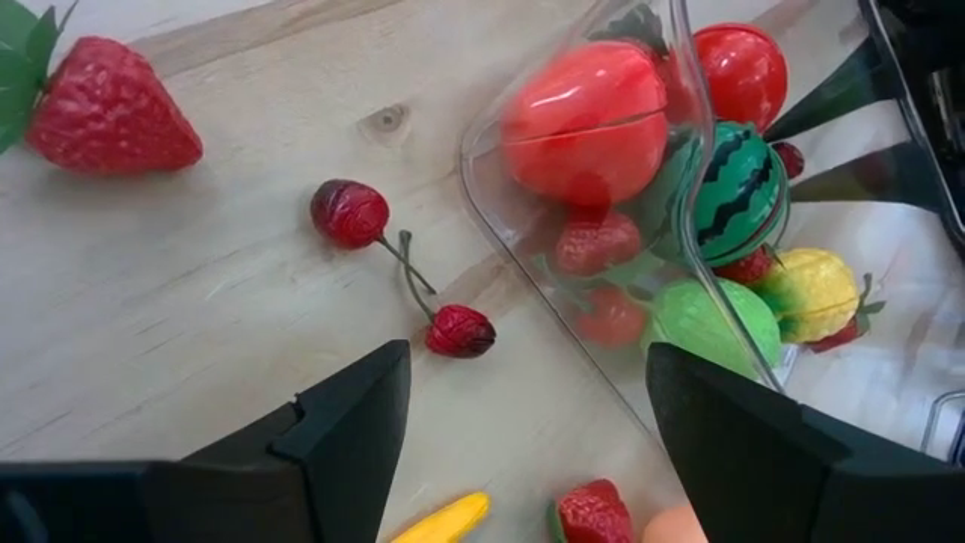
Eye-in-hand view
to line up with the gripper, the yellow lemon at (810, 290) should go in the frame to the left.
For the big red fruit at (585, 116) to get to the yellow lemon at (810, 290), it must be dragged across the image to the right.
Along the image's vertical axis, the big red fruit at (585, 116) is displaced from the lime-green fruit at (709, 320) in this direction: up.
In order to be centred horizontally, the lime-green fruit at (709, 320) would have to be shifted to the left.
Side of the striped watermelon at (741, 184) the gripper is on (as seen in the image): left
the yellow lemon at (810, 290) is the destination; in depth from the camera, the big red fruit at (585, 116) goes farther
